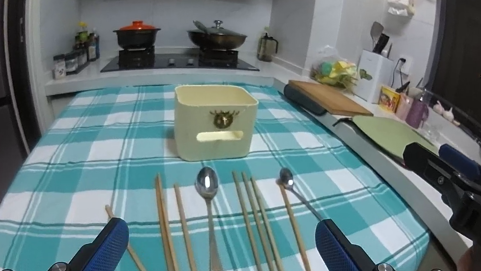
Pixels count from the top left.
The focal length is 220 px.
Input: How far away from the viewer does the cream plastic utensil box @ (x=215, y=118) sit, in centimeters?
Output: The camera is 41.7 centimeters from the cream plastic utensil box @ (x=215, y=118).
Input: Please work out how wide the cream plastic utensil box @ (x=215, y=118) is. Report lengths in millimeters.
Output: I'd say 161 millimeters.
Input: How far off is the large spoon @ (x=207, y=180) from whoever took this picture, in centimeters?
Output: Approximately 38.5 centimeters.
